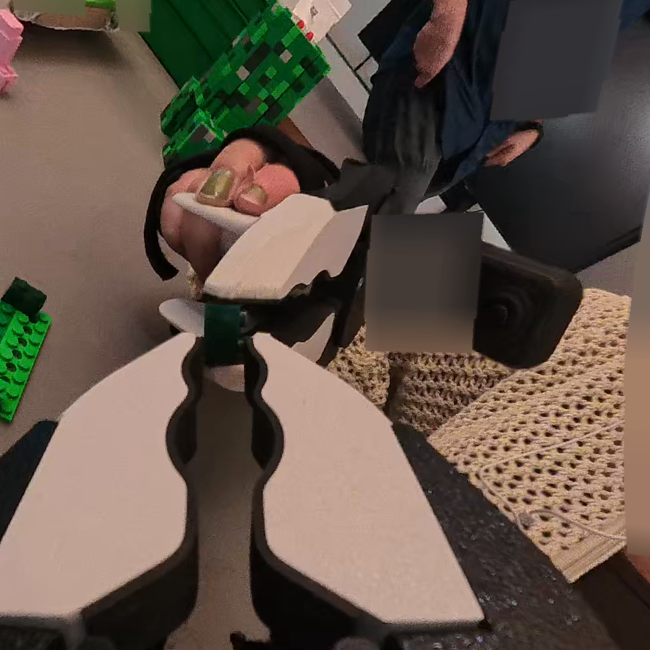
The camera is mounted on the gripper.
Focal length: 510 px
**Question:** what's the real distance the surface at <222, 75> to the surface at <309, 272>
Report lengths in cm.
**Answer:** 33.6

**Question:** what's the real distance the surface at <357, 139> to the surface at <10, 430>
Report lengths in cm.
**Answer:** 139.7

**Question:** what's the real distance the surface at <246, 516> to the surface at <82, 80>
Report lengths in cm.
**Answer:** 36.8

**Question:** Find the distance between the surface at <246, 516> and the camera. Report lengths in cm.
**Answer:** 26.2

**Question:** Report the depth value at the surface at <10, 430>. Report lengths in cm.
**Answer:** 17.4

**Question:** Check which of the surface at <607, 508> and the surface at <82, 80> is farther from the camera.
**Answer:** surface at <82, 80>

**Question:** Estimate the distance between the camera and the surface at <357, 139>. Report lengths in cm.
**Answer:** 145.5

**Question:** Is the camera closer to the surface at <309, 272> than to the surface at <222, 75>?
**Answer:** yes

